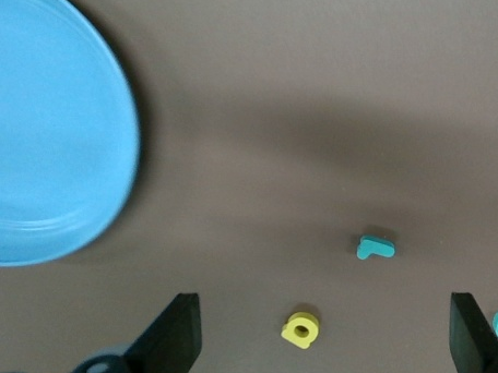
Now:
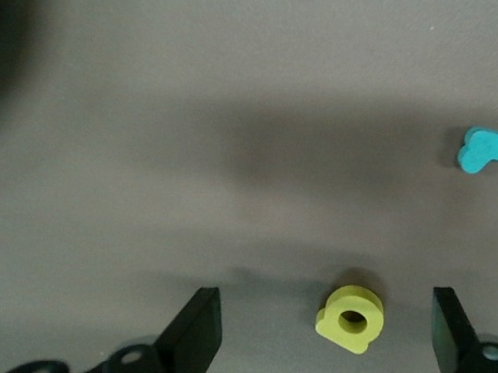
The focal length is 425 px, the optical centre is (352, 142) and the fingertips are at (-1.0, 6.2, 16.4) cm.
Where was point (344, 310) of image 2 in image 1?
[297, 325]
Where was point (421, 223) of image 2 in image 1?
[338, 281]
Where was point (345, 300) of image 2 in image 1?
[298, 319]
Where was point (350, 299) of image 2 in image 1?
[301, 319]
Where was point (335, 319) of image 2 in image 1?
[292, 329]
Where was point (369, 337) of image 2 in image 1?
[310, 340]
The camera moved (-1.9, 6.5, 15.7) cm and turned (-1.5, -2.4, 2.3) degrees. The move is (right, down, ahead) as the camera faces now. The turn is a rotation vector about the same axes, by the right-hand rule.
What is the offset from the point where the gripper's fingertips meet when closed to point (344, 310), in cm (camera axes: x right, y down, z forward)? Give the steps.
Match in image 1: (297, 325)
Lens distortion: small
Corrected for the turn = (297, 325) rotated by (1.5, 2.4, -2.3) degrees = (323, 313)
Parallax in x = 323 − 344 = -21 px
Pixels from centre = 323 − 352 = -29 px
Depth = (focal length × move right − pixels from centre × move ahead) / parallax = (425 × (-1.9) − (-29) × 15.7) / (-21) = (-807.5 − (-455.3)) / (-21) = -352.2 / (-21) = 16.8 cm
Right of the camera = (x − centre x) × depth / focal length = (344 − 352) × 16.8 / 425 = -0.3 cm
Down from the camera = (y − centre y) × depth / focal length = (310 − 142) × 16.8 / 425 = 6.6 cm
Offset = (right, down, depth) − fingertips = (-0.3, 6.6, 16.8) − (-1.0, 6.2, 16.4) = (0.7, 0.4, 0.4) cm
Between the fingers? yes
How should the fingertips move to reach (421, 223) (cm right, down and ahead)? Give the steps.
Match in image 1: (338, 281)
Lens distortion: small
Corrected for the turn = (338, 281) rotated by (1.5, 2.4, -2.3) degrees = (361, 269)
Parallax in x = 361 − 421 = -60 px
Pixels from centre = 361 − 352 = 9 px
Depth = (focal length × move right − pixels from centre × move ahead) / parallax = (425 × (-1.9) − 9 × 15.7) / (-60) = (-807.5 − 141.3) / (-60) = -948.8 / (-60) = 15.8 cm
Right of the camera = (x − centre x) × depth / focal length = (421 − 352) × 15.8 / 425 = 2.6 cm
Down from the camera = (y − centre y) × depth / focal length = (223 − 142) × 15.8 / 425 = 3.0 cm
Offset = (right, down, depth) − fingertips = (2.6, 3.0, 15.8) − (-1.0, 6.2, 16.4) = (3.6, -3.2, -0.6) cm
Between the fingers? no
